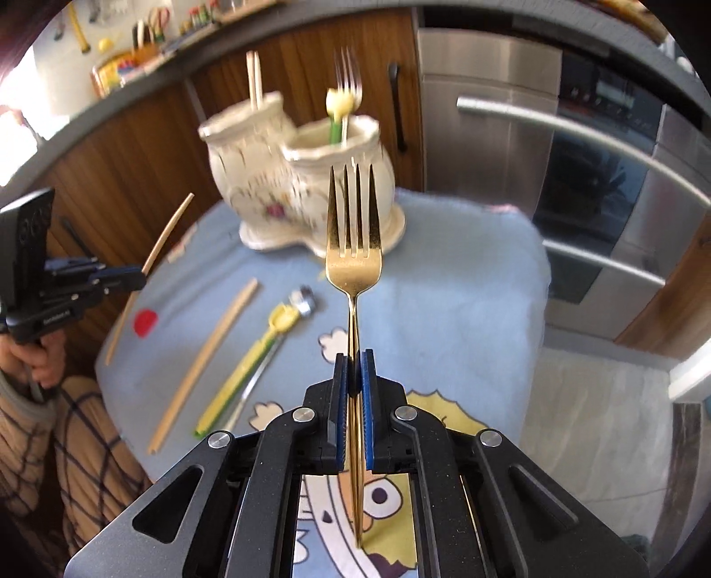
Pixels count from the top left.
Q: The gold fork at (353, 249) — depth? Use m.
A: Roughly 0.137 m
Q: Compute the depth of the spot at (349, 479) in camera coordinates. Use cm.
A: Roughly 14.8 cm
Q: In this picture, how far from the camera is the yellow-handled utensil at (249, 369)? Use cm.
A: Roughly 20.1 cm
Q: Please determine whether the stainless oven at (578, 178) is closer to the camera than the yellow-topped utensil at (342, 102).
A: No
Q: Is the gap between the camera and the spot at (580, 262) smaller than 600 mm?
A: Yes
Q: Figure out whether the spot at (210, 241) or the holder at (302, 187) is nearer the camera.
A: The holder at (302, 187)
